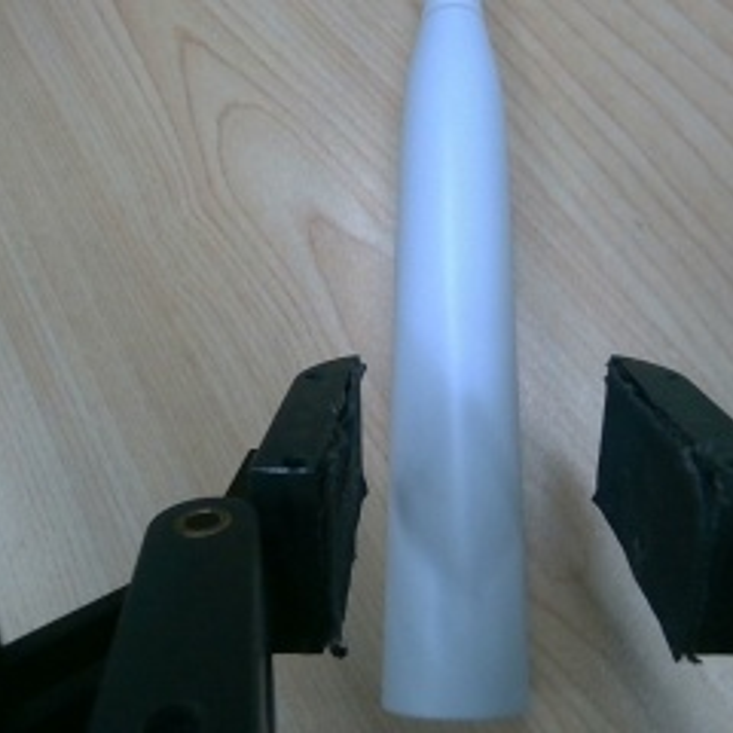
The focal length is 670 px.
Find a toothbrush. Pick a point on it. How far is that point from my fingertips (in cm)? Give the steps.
Where the fingertips would meet: pixel (479, 404), depth ≈ 11.2 cm
Toothbrush: pixel (456, 575), depth ≈ 11.8 cm
Forward = object depth − fingertip depth = 11.8 − 11.2 = 0.6 cm
Right of the fingertips ≈ -0.3 cm
Down from the fingertips ≈ 3.1 cm
Straight-line distance = √(forward² + right² + down²) = √(0.6² + (-0.3)² + 3.1²) = 3.2 cm
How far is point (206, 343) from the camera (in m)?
0.15
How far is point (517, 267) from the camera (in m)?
0.15
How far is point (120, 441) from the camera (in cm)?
14.6
